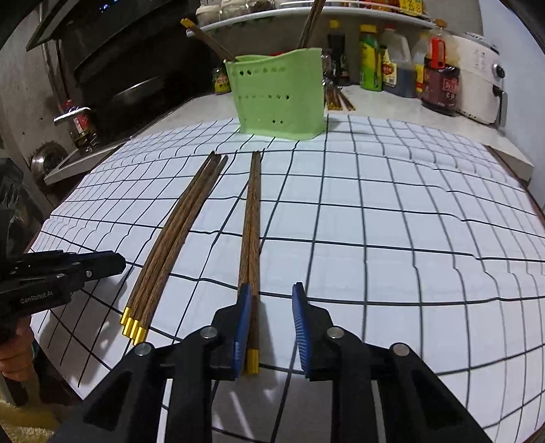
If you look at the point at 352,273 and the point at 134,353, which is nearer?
the point at 134,353

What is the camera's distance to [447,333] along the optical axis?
0.094 metres

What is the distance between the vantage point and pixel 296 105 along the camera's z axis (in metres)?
0.272

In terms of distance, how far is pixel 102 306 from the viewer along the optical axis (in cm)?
14.4

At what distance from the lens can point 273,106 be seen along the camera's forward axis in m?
0.290

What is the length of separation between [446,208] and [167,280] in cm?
26.8

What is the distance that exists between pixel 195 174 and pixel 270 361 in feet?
0.770

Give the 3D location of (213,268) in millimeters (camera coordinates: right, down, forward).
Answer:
(-45, 35, 161)

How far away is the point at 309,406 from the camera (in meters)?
0.086

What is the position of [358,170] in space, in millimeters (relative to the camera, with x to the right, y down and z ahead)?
(97, -59, 231)

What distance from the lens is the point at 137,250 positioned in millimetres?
188

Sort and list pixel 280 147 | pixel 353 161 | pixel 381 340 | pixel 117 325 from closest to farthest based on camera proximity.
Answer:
pixel 381 340 → pixel 117 325 → pixel 353 161 → pixel 280 147

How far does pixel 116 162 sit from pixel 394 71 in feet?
2.635

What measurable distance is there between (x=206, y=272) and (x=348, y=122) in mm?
340

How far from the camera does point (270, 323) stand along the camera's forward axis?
0.413ft

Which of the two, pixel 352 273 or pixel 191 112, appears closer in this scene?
pixel 352 273

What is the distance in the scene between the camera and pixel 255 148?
11.62 inches

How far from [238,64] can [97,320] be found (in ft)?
1.176

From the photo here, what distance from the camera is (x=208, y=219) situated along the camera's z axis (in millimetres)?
203

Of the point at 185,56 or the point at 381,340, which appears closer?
the point at 381,340

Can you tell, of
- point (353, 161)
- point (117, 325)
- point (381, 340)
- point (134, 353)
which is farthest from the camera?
point (353, 161)

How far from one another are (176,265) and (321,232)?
0.401 ft

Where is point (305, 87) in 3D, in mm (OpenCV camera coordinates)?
(44, -182, 255)
